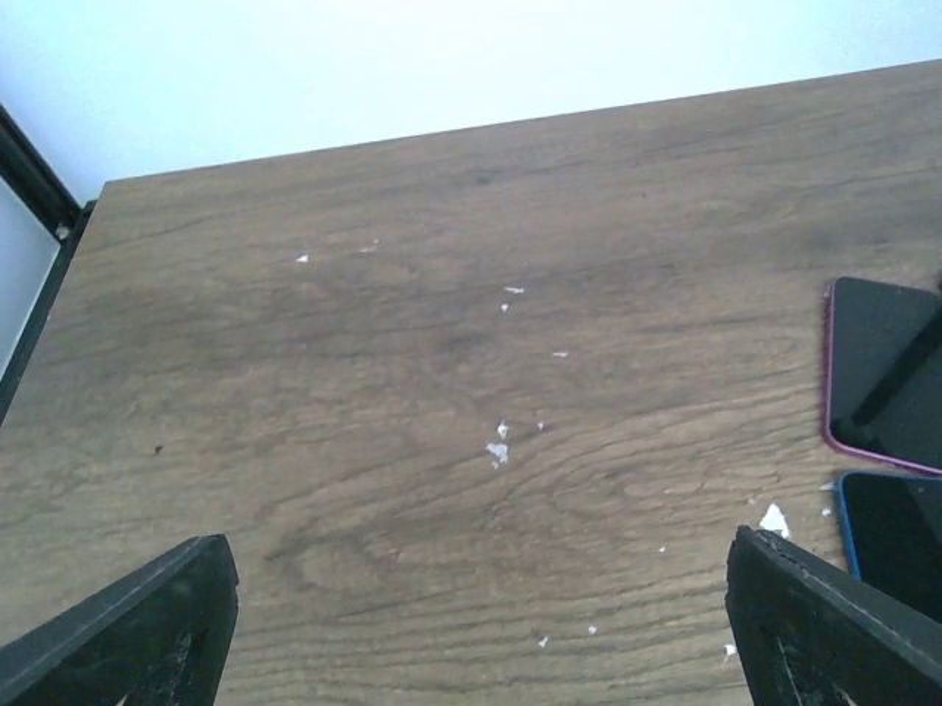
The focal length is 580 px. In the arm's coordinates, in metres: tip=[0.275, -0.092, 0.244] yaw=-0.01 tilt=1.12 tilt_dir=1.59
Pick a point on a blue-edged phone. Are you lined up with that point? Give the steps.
Blue-edged phone: at (892, 524)
Going straight down, the gripper lands: below the image
Offset right in the image ≈ 0.210 m
Offset up in the image ≈ 0.092 m
Image right, in the arm's axes = (cos(yaw), sin(yaw)) = (cos(-0.01), sin(-0.01)) = (1.000, -0.010)
Image up, in the arm's axes = (-sin(yaw), cos(yaw)) = (0.010, 1.000)
Move = offset right × image right + offset up × image up = 0.210 × (1.000, -0.010) + 0.092 × (0.010, 1.000) = (0.211, 0.090) m
Target = tip + move = (0.275, -0.092) + (0.211, 0.090) = (0.486, -0.002) m
Distance to move = √(0.211² + 0.090²) = 0.229 m
Lined up (within 0.02 m)? 0.229 ≥ 0.02, so no
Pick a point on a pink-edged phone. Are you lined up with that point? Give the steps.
Pink-edged phone: at (882, 374)
Going straight down, the gripper lands: below the image
Offset right in the image ≈ 0.246 m
Offset up in the image ≈ 0.189 m
Image right, in the arm's axes = (cos(yaw), sin(yaw)) = (cos(-0.01), sin(-0.01)) = (1.000, -0.010)
Image up, in the arm's axes = (-sin(yaw), cos(yaw)) = (0.010, 1.000)
Move = offset right × image right + offset up × image up = 0.246 × (1.000, -0.010) + 0.189 × (0.010, 1.000) = (0.248, 0.187) m
Target = tip + move = (0.275, -0.092) + (0.248, 0.187) = (0.523, 0.095) m
Distance to move = √(0.248² + 0.187²) = 0.311 m
Lined up (within 0.02 m)? 0.311 ≥ 0.02, so no
